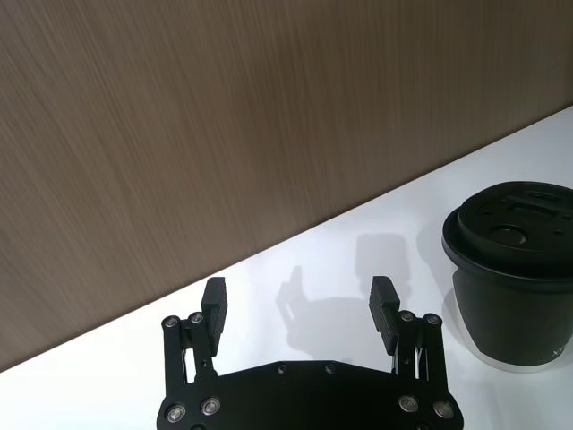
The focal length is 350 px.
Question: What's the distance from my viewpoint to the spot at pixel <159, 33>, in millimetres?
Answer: 290 mm

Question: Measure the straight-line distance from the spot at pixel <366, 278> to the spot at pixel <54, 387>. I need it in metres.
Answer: 0.293 m

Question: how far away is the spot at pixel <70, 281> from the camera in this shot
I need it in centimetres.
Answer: 33.2 cm

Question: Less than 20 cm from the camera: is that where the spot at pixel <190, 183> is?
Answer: No

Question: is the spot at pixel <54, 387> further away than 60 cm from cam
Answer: No

